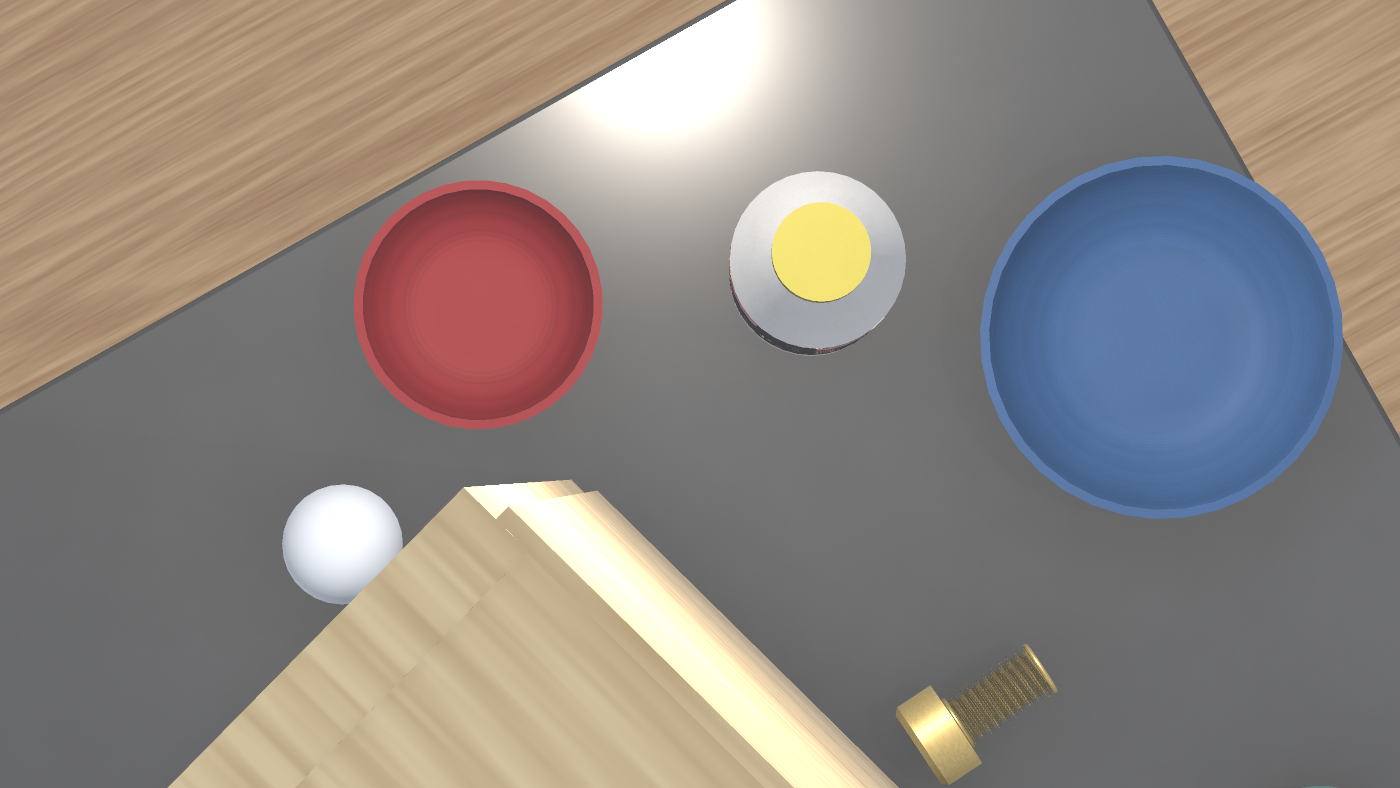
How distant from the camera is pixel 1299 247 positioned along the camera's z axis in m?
1.541

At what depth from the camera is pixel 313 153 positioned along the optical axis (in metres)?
2.366

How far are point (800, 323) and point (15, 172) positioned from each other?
3.299 ft

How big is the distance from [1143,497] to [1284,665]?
0.255 feet

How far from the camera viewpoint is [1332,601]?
1563mm

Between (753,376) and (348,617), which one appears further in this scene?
(753,376)

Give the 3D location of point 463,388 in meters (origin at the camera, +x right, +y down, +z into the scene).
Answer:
(-0.079, -0.002, 1.558)

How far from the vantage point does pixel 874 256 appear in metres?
1.430

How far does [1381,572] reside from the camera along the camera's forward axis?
156.3 centimetres

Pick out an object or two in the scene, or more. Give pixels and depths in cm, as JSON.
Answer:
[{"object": "bowl", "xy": [478, 304], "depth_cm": 156.1}, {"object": "ball", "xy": [340, 541], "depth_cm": 152.4}]

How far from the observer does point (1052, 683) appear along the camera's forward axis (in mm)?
1540

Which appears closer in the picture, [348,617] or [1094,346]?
[348,617]

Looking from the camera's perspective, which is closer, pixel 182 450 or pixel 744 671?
pixel 744 671

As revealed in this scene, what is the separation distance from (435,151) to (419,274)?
0.810 meters

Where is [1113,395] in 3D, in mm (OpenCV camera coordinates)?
(139, 1, 1560)

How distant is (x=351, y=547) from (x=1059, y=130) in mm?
276

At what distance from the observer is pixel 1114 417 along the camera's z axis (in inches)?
61.41

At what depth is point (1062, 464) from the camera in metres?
1.543
